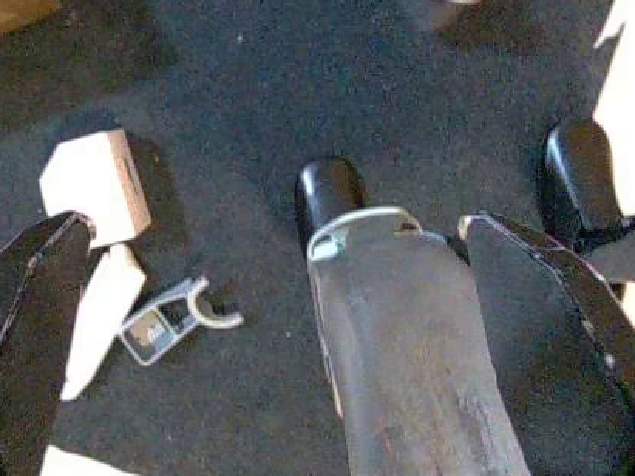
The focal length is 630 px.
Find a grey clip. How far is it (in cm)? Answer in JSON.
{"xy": [149, 333], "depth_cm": 64.3}
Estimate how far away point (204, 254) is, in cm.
64.8
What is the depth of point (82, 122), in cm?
64.1
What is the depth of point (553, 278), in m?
0.083
